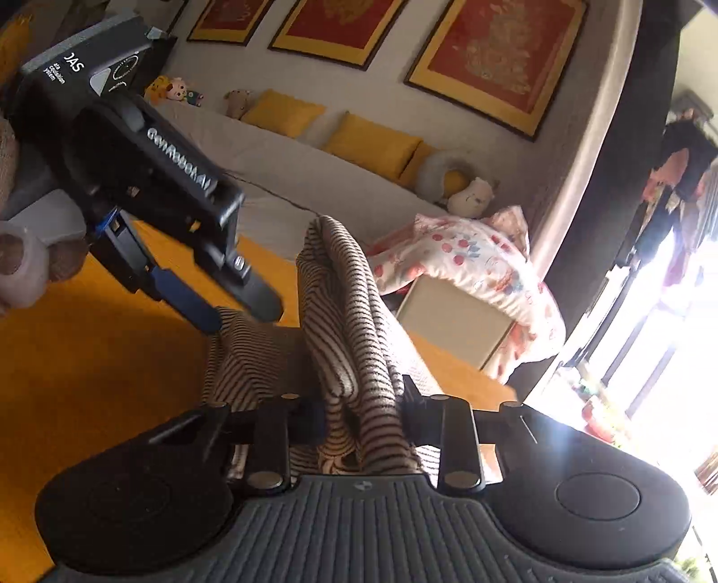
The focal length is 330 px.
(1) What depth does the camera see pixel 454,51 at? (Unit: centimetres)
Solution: approximately 129.9cm
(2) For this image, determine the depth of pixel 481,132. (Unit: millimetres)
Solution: approximately 1353mm
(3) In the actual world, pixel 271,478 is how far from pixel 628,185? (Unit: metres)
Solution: approximately 1.311m
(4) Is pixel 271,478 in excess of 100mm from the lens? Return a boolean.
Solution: false
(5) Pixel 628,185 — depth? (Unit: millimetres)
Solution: approximately 841mm
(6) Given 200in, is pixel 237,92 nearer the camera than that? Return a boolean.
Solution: true
